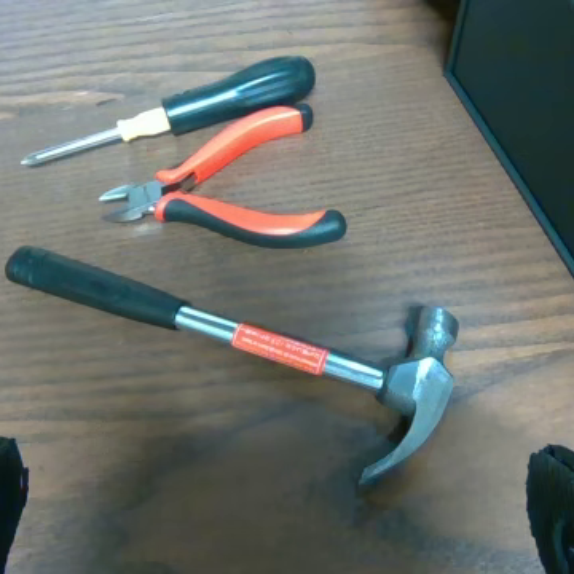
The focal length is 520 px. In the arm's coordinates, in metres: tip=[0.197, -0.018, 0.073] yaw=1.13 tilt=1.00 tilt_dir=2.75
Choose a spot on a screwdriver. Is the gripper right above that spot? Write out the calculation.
Screwdriver: pixel (271, 82)
Where the gripper would land: (294, 524)
Gap right in the picture ~ -0.009 m
Gap up in the picture ~ 0.194 m
Picture right, in the arm's axes = (cos(yaw), sin(yaw)) = (cos(1.13), sin(1.13)) = (0.427, 0.904)
Picture up, in the arm's axes = (-sin(yaw), cos(yaw)) = (-0.904, 0.427)
Move = gap right * picture right + gap up * picture up = -0.009 * (0.427, 0.904) + 0.194 * (-0.904, 0.427) = (-0.179, 0.075) m
Goal = tip + move = (0.197, -0.018) + (-0.179, 0.075) = (0.018, 0.057) m
Length of the move = sqrt((-0.179)**2 + 0.075**2) = 0.194 m
Lined up (within 0.02 m)? 0.194 >= 0.02, so no
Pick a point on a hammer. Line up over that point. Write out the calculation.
Hammer: pixel (410, 385)
Where the gripper would land: (294, 524)
Gap right in the picture ~ 0.039 m
Gap up in the picture ~ 0.041 m
Picture right, in the arm's axes = (cos(yaw), sin(yaw)) = (cos(1.13), sin(1.13)) = (0.427, 0.904)
Picture up, in the arm's axes = (-sin(yaw), cos(yaw)) = (-0.904, 0.427)
Move = gap right * picture right + gap up * picture up = 0.039 * (0.427, 0.904) + 0.041 * (-0.904, 0.427) = (-0.020, 0.053) m
Goal = tip + move = (0.197, -0.018) + (-0.020, 0.053) = (0.177, 0.035) m
Length of the move = sqrt((-0.020)**2 + 0.053**2) = 0.057 m
Lined up to begin with (within 0.02 m)? 0.057 >= 0.02, so no
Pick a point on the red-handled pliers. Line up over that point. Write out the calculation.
Red-handled pliers: pixel (265, 230)
Where the gripper would land: (294, 524)
Gap right in the picture ~ -0.010 m
Gap up in the picture ~ 0.109 m
Picture right, in the arm's axes = (cos(yaw), sin(yaw)) = (cos(1.13), sin(1.13)) = (0.427, 0.904)
Picture up, in the arm's axes = (-sin(yaw), cos(yaw)) = (-0.904, 0.427)
Move = gap right * picture right + gap up * picture up = -0.010 * (0.427, 0.904) + 0.109 * (-0.904, 0.427) = (-0.103, 0.038) m
Goal = tip + move = (0.197, -0.018) + (-0.103, 0.038) = (0.094, 0.020) m
Length of the move = sqrt((-0.103)**2 + 0.038**2) = 0.110 m
Lined up to begin with (within 0.02 m)? 0.110 >= 0.02, so no
